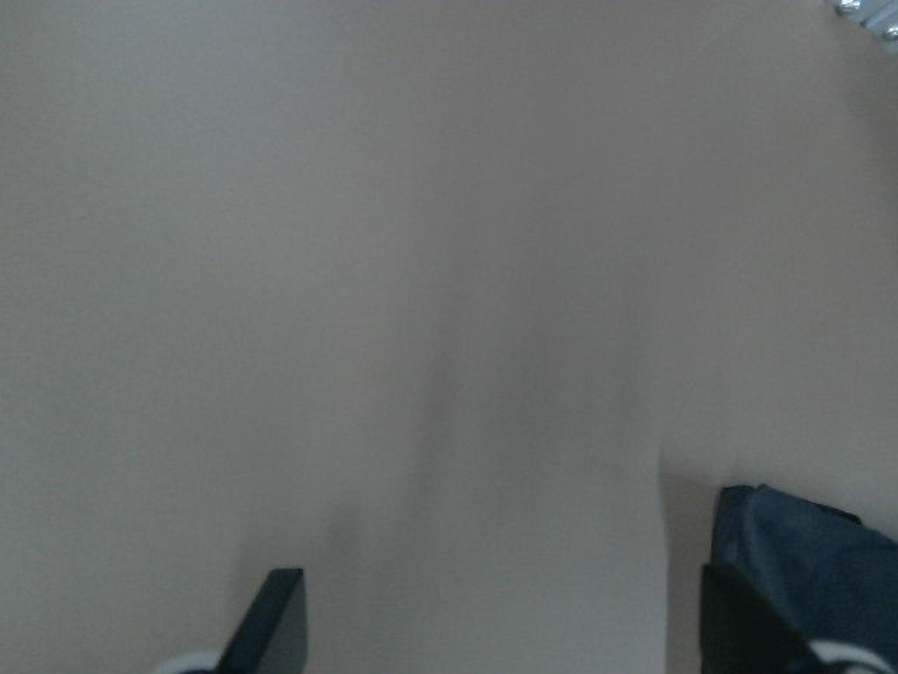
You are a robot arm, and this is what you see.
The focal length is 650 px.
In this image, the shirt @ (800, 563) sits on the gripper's right.
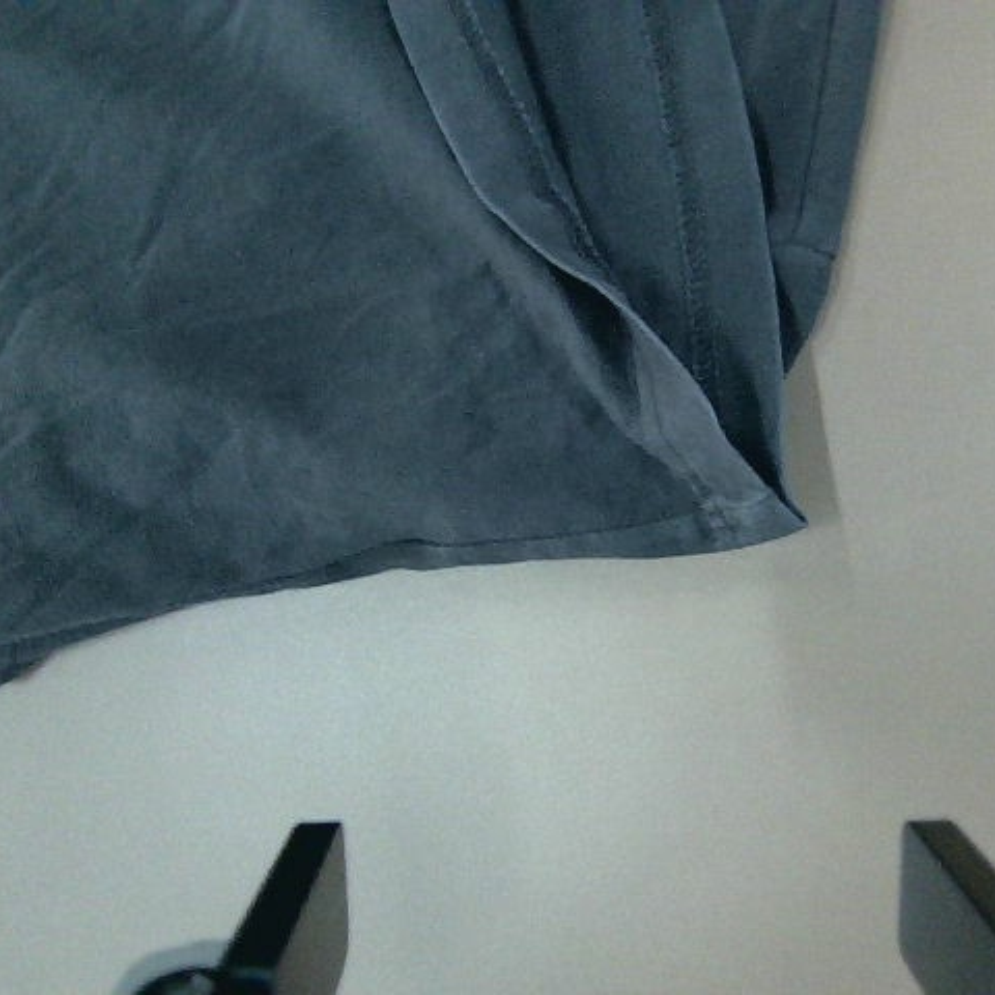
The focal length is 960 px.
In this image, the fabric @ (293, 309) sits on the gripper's left.
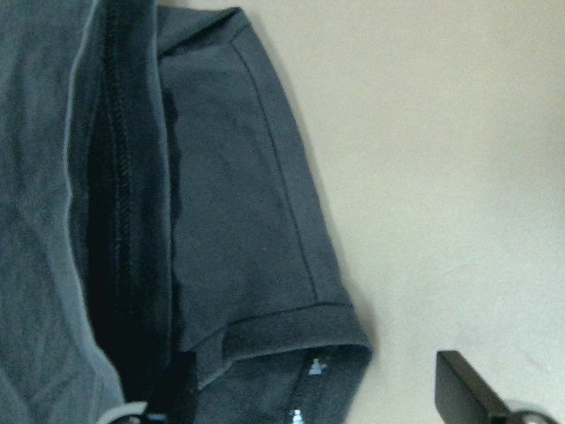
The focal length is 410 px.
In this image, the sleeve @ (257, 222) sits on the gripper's left.
